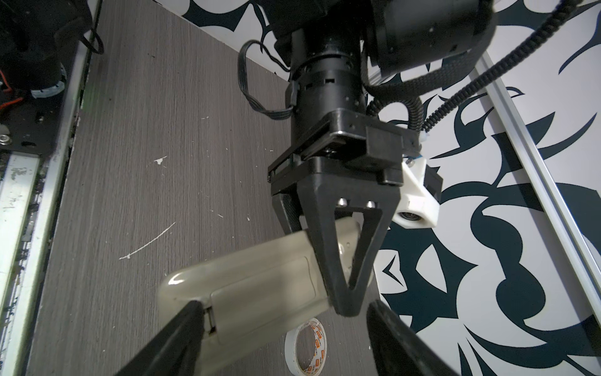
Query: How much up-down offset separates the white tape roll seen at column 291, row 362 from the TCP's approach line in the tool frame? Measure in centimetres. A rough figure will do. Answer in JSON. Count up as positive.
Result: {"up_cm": -33}
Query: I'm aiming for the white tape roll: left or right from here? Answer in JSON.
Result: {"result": "right"}
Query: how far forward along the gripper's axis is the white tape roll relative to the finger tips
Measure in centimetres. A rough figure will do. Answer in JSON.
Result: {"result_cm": 14}
